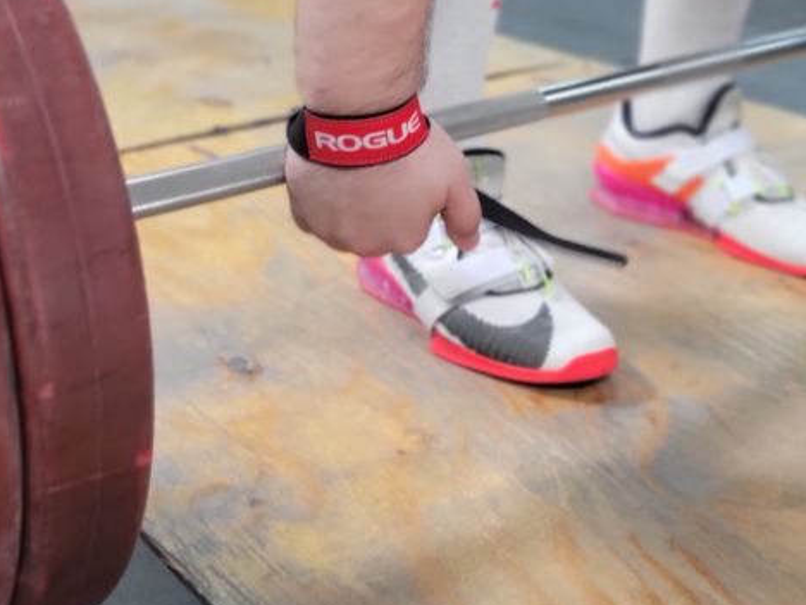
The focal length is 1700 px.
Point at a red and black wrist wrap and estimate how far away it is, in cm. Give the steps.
Pixel: (359, 135)
Edges: (288, 140), (429, 130)
Span in the image = sqrt((429 - 288)^2 + (140 - 130)^2) = 141 px
Physical span: about 8.0 cm
Depth = focal length * physical span / span in the image = 1700 * 8.0 / 141 = 96.5 cm
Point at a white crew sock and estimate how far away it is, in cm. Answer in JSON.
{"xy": [694, 6], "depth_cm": 151.1}
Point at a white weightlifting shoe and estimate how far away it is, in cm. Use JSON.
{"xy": [719, 192], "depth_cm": 152.8}
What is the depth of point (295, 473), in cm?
117.8
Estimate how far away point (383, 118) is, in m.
0.952
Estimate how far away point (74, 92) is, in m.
0.888
